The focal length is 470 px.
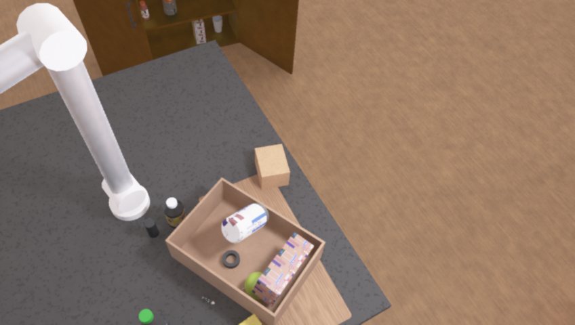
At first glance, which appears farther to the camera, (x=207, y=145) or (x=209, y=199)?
(x=207, y=145)

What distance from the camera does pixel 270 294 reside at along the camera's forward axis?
124.4 centimetres

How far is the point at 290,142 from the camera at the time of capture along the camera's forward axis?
8.841 ft

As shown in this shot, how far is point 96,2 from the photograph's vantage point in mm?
2350

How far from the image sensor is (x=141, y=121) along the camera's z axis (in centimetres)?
170.9

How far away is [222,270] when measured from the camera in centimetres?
141.0

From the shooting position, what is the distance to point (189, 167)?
1.611 meters

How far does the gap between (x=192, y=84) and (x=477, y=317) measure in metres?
1.677

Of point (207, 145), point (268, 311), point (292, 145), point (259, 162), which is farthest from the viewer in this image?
point (292, 145)

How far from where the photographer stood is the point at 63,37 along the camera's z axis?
894 mm

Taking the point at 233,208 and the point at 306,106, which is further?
the point at 306,106

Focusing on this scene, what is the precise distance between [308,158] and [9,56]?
1.884 metres

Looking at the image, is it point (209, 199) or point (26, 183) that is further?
point (26, 183)

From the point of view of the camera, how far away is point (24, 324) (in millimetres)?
1298

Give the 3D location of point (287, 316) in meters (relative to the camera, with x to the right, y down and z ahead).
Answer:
(-0.001, 0.447, 1.348)

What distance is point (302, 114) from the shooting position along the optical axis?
281.4 centimetres

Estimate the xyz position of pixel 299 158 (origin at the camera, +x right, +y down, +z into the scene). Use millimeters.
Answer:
(67, -21, 2635)

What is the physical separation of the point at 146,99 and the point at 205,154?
13.55 inches

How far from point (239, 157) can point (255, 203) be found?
0.935 feet

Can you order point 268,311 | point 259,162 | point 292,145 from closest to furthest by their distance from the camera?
1. point 268,311
2. point 259,162
3. point 292,145

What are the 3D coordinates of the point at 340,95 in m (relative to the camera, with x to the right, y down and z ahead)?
(0.333, -0.418, 2.914)

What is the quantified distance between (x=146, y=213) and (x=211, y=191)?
0.815ft

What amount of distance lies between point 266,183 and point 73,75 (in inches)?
28.69
